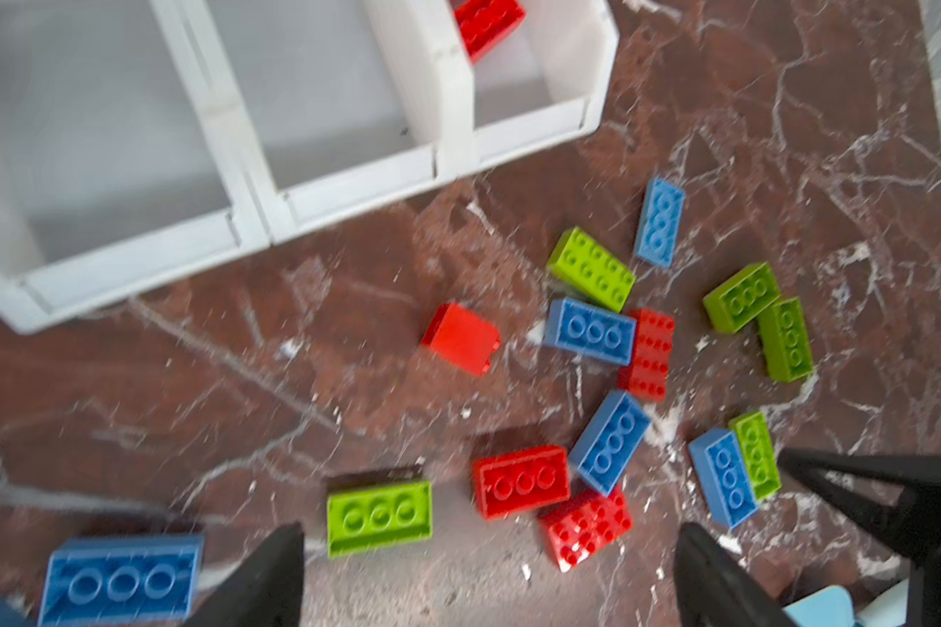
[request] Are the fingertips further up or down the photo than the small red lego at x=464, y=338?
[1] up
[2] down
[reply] [2]
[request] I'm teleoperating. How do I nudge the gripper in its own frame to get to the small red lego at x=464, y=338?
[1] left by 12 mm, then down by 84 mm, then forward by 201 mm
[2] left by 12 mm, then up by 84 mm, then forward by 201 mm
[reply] [1]
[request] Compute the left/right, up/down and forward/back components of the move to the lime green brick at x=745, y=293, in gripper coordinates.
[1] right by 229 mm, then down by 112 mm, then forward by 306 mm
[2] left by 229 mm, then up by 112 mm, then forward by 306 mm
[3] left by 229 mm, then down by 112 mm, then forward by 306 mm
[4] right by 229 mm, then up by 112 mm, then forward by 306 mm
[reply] [1]
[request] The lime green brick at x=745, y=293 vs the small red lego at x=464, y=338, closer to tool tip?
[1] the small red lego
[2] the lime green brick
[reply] [1]
